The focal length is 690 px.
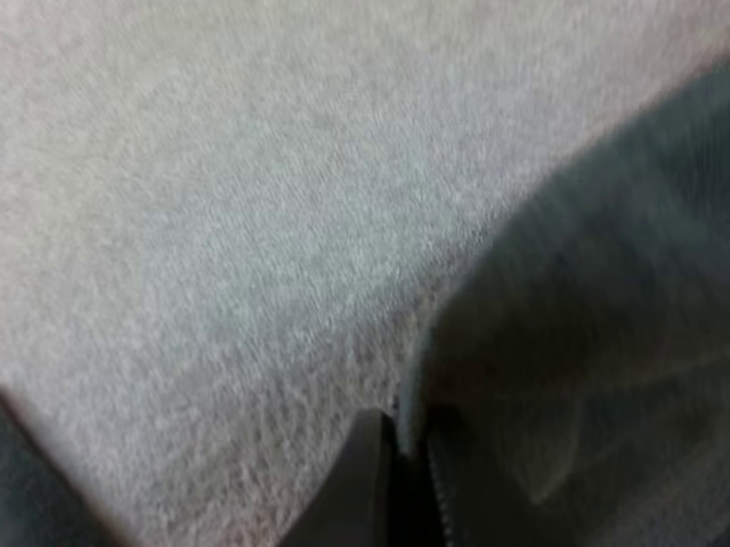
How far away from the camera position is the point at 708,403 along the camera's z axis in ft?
0.72

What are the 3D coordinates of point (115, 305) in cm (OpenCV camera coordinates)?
(-11.9, 0.9, 31.4)

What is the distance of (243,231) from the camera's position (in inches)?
12.45

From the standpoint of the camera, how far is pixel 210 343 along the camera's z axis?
305 millimetres

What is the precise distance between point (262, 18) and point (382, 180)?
0.10 m

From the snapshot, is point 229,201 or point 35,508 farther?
point 229,201

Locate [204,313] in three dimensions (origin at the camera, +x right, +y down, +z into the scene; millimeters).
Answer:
(-78, 12, 309)

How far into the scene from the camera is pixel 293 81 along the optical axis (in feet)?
1.09

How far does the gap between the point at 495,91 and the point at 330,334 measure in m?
0.14

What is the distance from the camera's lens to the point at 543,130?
31.3 centimetres

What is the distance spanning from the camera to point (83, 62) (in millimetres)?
345

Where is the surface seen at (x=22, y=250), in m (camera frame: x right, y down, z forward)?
(-0.166, -0.017, 0.325)

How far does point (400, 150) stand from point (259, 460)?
150 mm

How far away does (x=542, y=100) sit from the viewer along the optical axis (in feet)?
1.04

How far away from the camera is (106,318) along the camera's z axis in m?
0.31

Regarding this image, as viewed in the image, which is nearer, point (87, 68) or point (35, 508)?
point (35, 508)

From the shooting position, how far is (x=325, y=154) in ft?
1.05

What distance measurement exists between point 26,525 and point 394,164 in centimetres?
21.0

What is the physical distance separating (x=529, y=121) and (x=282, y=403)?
6.57 inches

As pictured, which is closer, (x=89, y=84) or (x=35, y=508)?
(x=35, y=508)

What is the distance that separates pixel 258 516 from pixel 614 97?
0.24 metres
